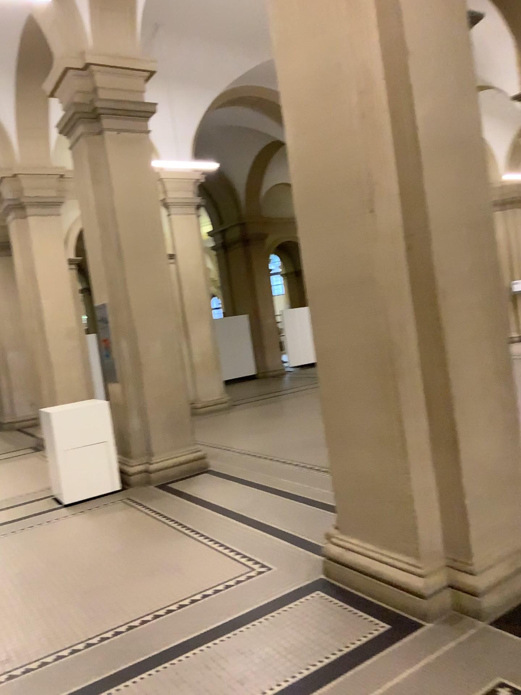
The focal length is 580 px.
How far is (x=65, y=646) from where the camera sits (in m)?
3.12

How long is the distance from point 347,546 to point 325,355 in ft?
3.64

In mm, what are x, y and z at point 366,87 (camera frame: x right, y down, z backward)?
(537, -1324, -2961)

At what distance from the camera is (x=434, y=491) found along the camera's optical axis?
3.00m

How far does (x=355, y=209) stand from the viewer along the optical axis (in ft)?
10.0

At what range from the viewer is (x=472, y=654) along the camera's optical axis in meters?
2.56

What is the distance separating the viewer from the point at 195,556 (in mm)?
4117

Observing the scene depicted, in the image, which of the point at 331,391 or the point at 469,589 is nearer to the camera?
the point at 469,589

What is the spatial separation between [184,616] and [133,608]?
1.27 ft

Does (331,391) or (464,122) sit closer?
(464,122)

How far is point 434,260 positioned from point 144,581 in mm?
2736

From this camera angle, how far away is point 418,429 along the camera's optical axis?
118 inches

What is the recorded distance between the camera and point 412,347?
2990 mm

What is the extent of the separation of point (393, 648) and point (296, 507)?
2156mm

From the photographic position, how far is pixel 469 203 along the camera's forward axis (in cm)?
306

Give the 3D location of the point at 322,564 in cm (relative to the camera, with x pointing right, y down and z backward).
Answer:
(39, 138, -365)

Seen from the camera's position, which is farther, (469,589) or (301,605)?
(301,605)

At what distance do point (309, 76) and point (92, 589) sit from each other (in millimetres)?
3436

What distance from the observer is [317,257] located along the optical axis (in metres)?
3.32

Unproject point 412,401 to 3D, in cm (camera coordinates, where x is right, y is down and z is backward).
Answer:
(78, 29, -300)

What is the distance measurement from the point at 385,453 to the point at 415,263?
103 centimetres
